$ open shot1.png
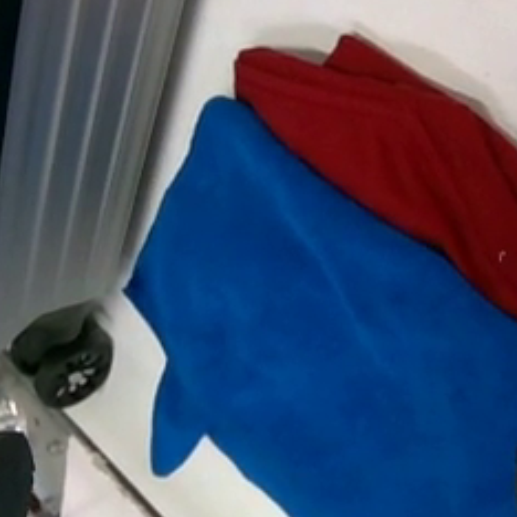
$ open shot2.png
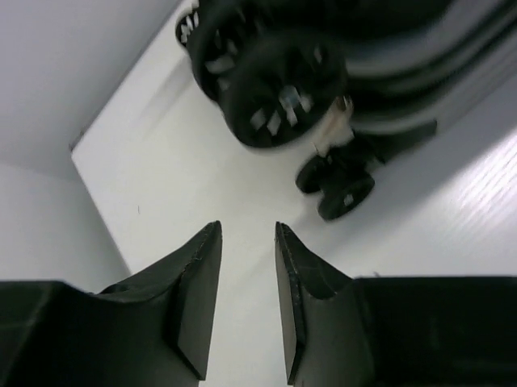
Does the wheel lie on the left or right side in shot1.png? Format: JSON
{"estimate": "left"}
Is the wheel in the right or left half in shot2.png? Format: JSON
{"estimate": "right"}
